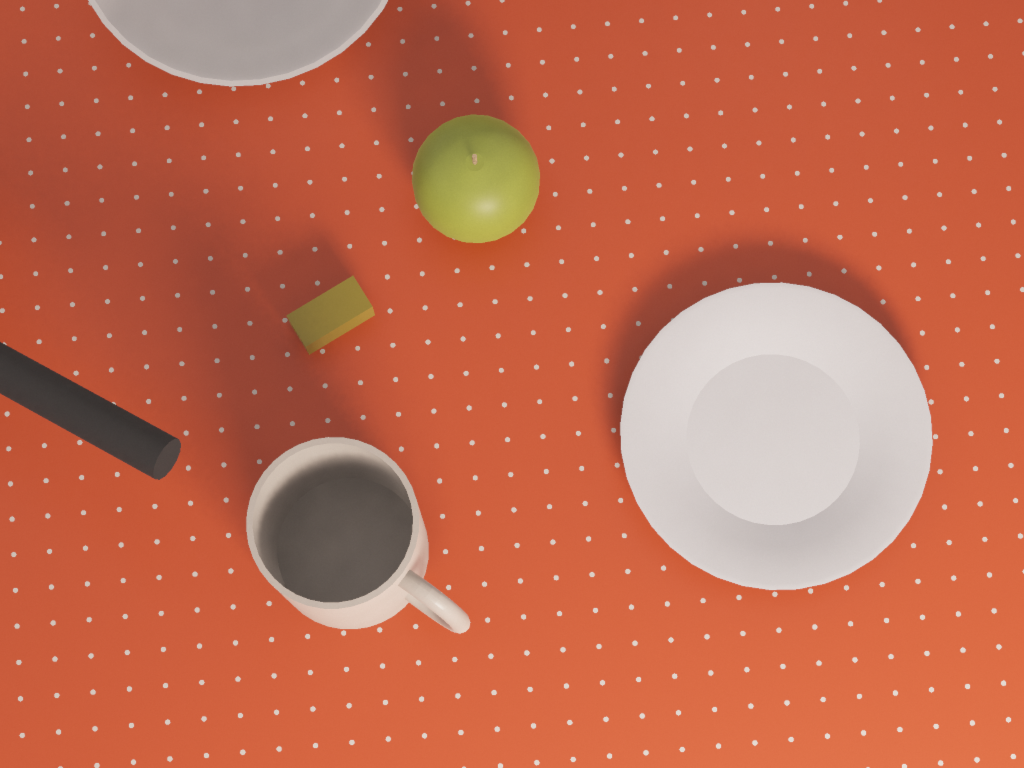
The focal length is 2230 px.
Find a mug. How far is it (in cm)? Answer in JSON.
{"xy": [344, 536], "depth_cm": 115.6}
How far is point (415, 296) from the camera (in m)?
1.184
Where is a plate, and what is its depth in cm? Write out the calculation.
Pixel: (776, 436)
Edges: (621, 436), (931, 436)
Span in the image = 931 - 621 = 310 px
True span ≈ 16.0 cm
Depth = focal length × true span / span in the image = 2230 × 16.0 / 310 = 115.1 cm
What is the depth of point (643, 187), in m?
1.196
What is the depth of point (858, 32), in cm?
121.2
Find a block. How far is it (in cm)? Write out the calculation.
Pixel: (331, 315)
Edges: (297, 335), (364, 295)
Span in the image = √((364 - 297)² + (335 - 295)²) = 78 px
True span ≈ 4.1 cm
Depth = focal length × true span / span in the image = 2230 × 4.1 / 78 = 117.2 cm
